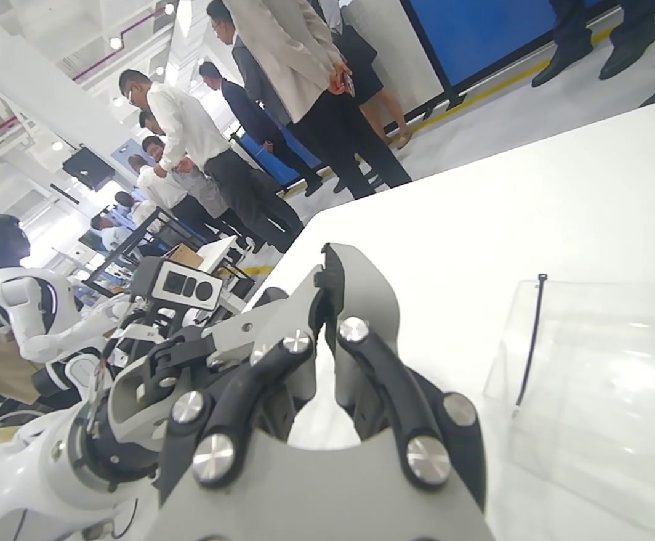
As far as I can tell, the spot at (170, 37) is 400.8 cm from the camera.
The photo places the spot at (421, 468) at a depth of 5.5 cm.
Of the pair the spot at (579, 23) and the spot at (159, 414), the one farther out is the spot at (579, 23).
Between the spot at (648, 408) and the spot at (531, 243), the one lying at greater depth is the spot at (531, 243).
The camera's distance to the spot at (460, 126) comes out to 178.6 cm.
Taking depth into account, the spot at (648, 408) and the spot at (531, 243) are 15.2 cm apart.
